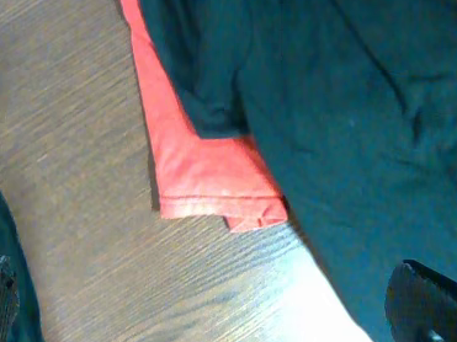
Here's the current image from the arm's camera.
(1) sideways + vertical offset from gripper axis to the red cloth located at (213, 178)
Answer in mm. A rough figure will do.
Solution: right 8 millimetres, then down 85 millimetres
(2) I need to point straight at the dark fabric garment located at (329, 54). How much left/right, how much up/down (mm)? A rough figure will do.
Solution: right 91 millimetres, then up 3 millimetres
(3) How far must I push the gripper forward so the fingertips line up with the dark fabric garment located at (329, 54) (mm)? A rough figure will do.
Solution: 215 millimetres
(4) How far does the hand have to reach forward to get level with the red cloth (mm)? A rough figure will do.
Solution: 186 millimetres
